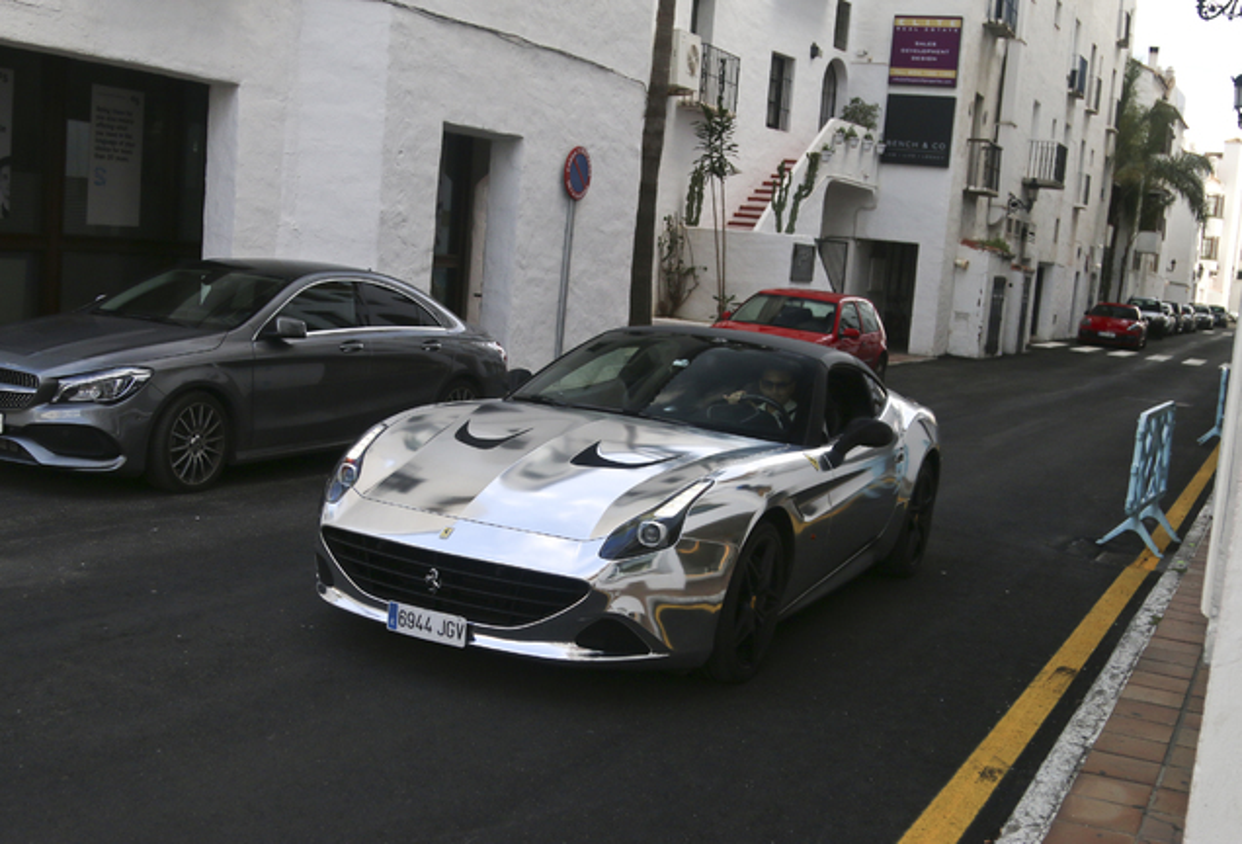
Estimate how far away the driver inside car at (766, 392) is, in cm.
631.2
